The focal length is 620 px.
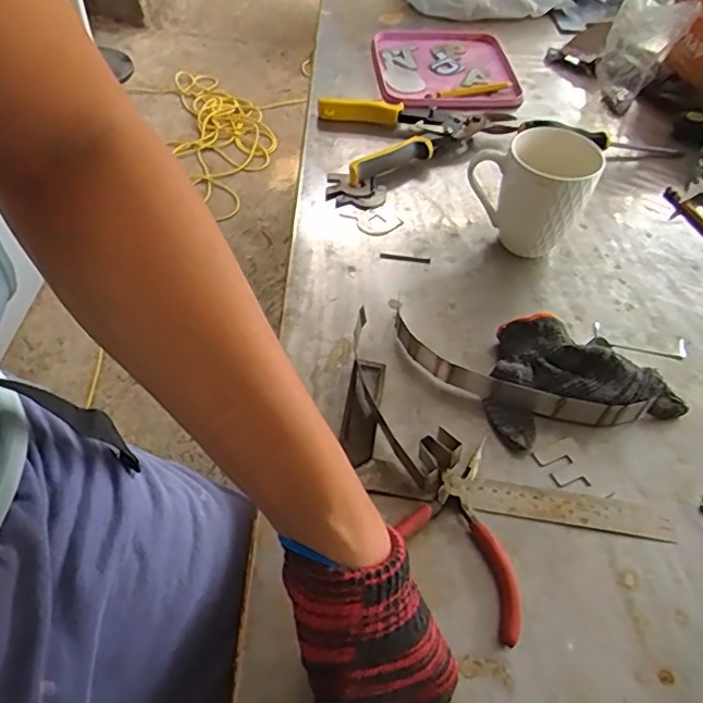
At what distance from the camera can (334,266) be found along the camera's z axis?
0.612 metres

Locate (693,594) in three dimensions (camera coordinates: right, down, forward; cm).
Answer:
(23.2, 16.5, 41.7)

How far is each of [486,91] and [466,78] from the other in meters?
0.045

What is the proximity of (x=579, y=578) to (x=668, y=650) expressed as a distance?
6.5 centimetres

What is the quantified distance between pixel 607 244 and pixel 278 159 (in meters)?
1.555

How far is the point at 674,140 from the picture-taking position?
0.788 metres

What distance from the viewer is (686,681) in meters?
0.379

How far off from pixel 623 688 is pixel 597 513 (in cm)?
11.5

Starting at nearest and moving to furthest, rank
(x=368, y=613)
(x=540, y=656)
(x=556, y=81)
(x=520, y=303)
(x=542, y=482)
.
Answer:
(x=368, y=613) → (x=540, y=656) → (x=542, y=482) → (x=520, y=303) → (x=556, y=81)

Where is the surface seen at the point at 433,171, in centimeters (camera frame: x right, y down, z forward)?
(9.5, -20.8, 71.3)

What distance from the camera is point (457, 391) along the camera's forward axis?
514 millimetres

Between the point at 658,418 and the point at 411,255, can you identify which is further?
the point at 411,255

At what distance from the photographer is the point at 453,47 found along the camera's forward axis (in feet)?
2.909

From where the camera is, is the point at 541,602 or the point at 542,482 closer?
the point at 541,602

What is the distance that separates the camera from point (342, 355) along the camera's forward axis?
0.531 metres

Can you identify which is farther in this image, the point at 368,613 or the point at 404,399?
the point at 404,399

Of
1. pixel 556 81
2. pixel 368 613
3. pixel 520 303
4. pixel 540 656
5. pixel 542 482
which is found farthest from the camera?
pixel 556 81

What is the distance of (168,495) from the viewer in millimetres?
424

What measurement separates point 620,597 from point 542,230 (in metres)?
0.328

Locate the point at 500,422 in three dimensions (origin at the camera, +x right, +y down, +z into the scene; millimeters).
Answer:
(119, 57, 493)

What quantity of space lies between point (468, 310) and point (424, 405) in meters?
0.115

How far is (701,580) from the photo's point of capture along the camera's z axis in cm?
42.2

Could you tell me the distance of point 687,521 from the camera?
1.480 feet
